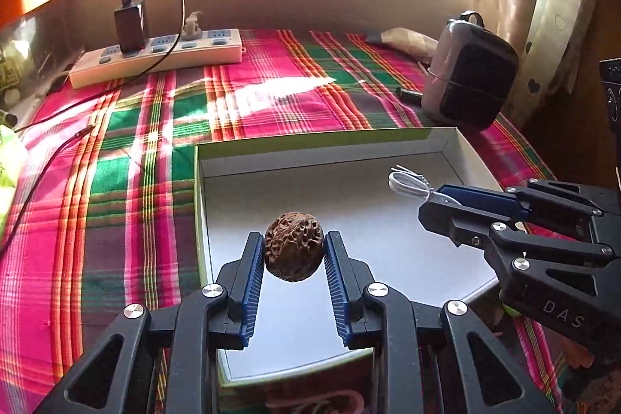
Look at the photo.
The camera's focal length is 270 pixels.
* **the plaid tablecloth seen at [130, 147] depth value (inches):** 8
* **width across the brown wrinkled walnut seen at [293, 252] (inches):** 1
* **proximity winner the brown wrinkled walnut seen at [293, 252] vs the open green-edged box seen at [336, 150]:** brown wrinkled walnut
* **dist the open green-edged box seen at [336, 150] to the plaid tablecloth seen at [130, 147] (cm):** 18
